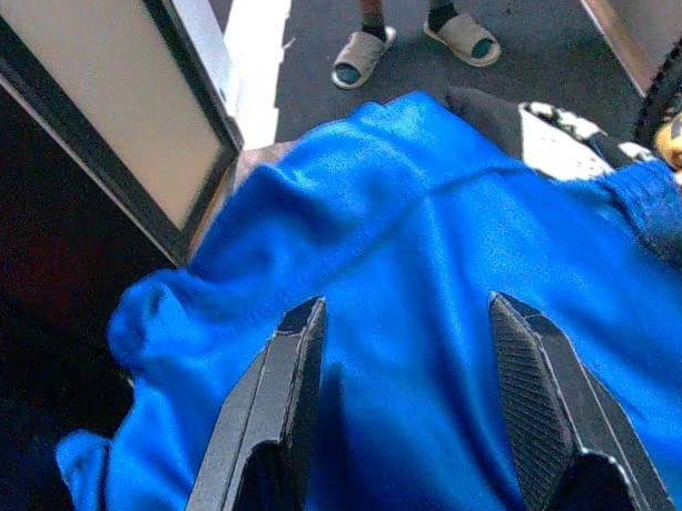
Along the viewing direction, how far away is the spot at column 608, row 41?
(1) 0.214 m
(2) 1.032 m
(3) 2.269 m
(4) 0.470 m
2
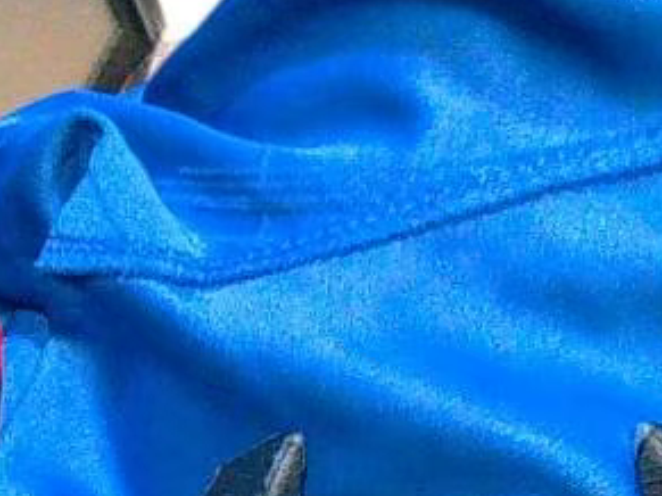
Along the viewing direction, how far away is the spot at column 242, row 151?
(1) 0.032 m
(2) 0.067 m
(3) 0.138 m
3
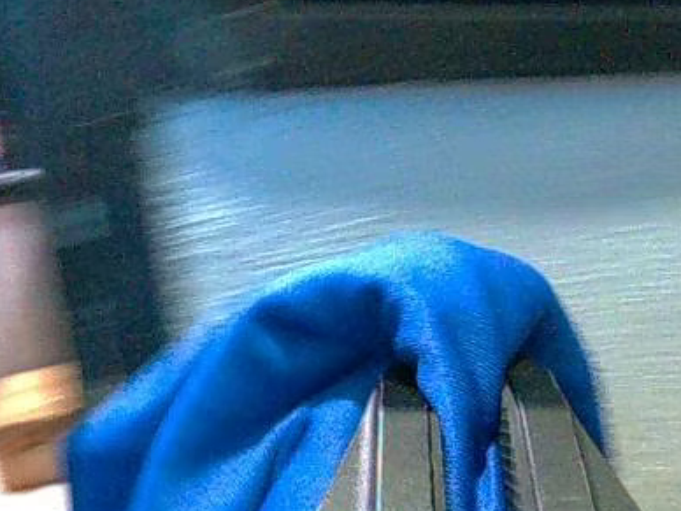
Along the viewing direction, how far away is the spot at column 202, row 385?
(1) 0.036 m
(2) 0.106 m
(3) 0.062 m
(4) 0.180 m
2
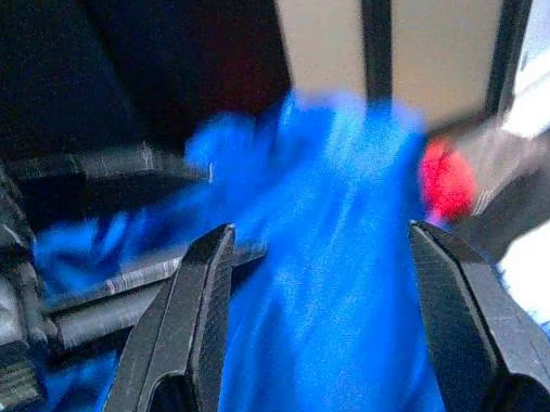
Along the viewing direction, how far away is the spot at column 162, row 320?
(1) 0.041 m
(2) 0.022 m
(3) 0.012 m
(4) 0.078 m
4
